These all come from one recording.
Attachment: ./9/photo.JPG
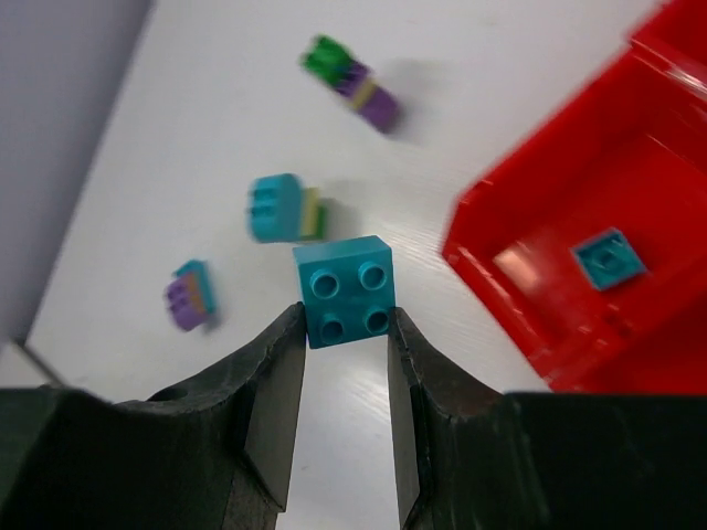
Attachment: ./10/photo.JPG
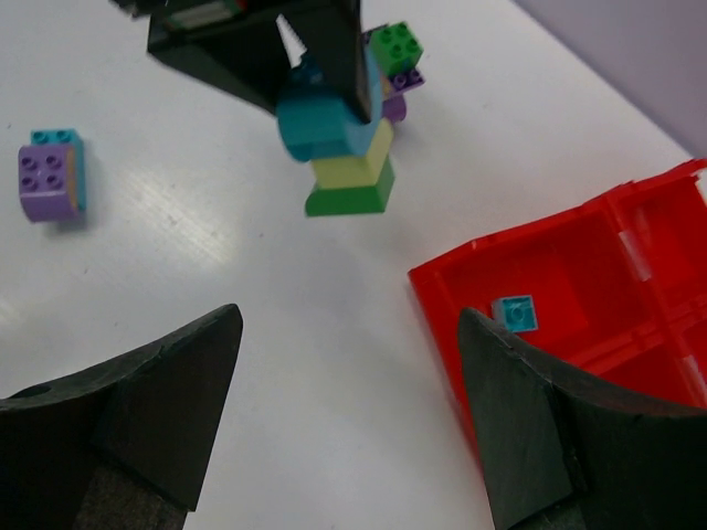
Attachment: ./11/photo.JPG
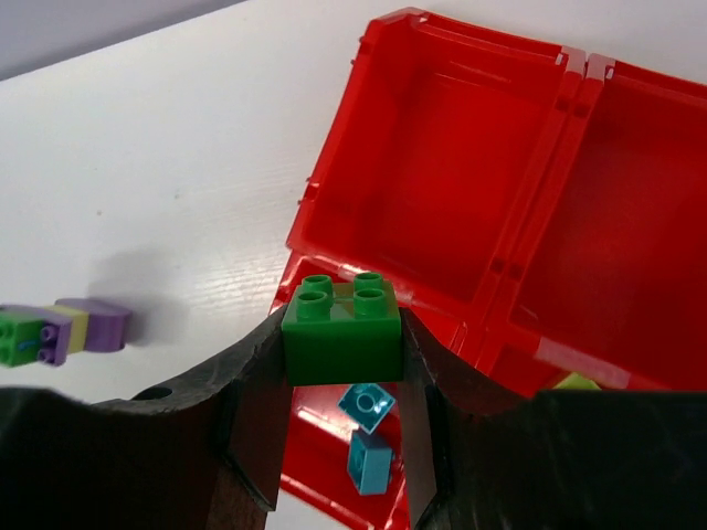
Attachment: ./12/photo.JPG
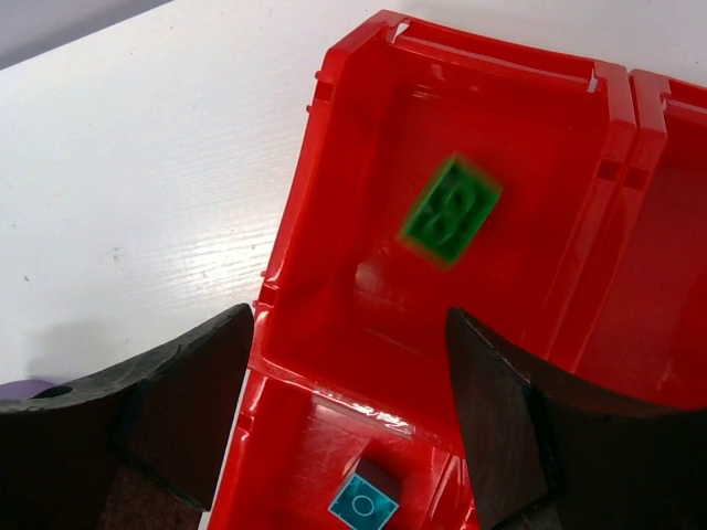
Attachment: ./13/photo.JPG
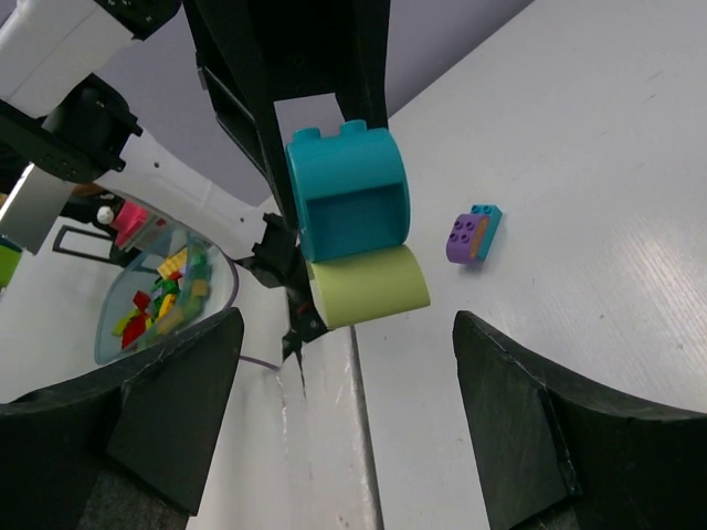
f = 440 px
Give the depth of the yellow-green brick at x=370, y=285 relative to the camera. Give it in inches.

5.0

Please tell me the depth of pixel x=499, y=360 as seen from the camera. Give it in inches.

3.8

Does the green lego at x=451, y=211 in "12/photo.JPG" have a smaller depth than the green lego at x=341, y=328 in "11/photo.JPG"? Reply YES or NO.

NO

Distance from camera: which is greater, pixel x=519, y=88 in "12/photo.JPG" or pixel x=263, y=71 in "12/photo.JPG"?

pixel x=263, y=71 in "12/photo.JPG"

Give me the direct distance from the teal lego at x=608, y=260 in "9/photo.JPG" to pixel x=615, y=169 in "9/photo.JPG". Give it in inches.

2.9

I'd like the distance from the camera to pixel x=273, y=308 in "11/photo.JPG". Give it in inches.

10.1

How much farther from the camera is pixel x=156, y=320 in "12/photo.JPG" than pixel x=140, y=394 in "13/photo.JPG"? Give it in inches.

8.3

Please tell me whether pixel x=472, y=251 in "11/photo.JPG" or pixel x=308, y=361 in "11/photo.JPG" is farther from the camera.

pixel x=472, y=251 in "11/photo.JPG"

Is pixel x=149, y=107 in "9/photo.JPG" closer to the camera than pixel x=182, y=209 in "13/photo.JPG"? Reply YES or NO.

NO

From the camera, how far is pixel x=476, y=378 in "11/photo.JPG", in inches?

3.4

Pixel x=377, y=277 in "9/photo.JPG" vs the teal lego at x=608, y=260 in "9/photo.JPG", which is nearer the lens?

pixel x=377, y=277 in "9/photo.JPG"

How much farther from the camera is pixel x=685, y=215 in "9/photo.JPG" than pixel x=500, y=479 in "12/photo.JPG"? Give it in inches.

7.7

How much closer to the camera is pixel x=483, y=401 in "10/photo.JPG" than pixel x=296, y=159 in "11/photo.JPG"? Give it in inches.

8.6

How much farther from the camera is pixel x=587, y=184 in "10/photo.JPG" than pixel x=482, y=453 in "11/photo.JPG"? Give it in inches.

16.5

